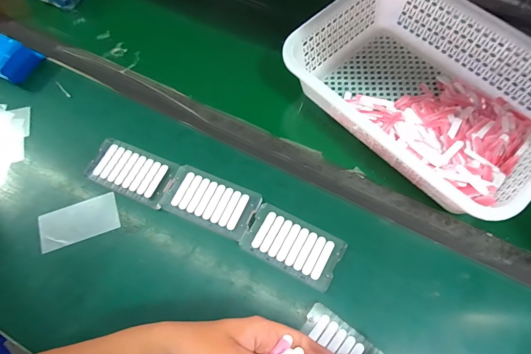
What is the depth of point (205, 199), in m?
0.423
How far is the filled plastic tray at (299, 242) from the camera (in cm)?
40.7
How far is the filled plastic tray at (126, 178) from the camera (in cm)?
44.6
